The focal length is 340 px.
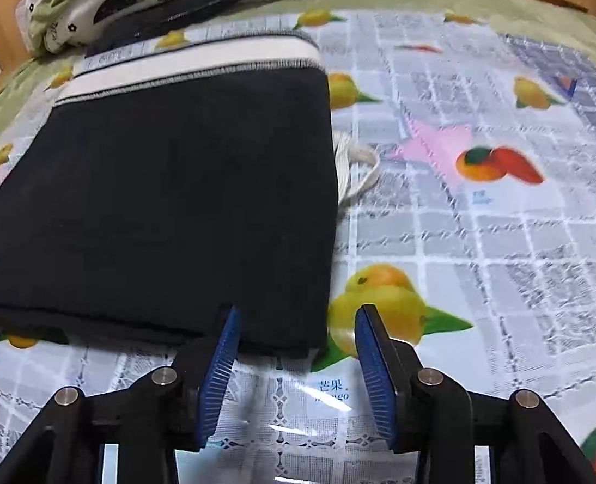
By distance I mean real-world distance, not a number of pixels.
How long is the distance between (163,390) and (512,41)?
63.7cm

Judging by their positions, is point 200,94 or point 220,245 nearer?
point 220,245

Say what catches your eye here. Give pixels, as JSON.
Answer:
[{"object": "white cord", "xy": [358, 170]}]

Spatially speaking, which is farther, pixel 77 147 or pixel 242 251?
pixel 77 147

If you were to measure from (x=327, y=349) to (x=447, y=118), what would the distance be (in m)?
0.242

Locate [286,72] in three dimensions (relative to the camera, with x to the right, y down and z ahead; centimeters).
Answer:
(-0.8, -12.4, 22.5)

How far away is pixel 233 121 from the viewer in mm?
205

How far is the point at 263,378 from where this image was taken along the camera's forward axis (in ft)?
0.531

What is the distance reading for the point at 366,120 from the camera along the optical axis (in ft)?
0.947

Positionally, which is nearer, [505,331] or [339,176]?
[505,331]

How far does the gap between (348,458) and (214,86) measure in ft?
0.836

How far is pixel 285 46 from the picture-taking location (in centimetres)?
23.6

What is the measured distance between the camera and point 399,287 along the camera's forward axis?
187 mm

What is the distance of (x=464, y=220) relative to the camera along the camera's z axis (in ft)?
0.691

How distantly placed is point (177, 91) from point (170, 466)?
0.845 ft

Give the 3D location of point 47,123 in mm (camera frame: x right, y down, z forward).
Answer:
(-276, -127, 277)

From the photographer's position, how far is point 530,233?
0.650ft

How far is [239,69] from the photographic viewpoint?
23.3cm
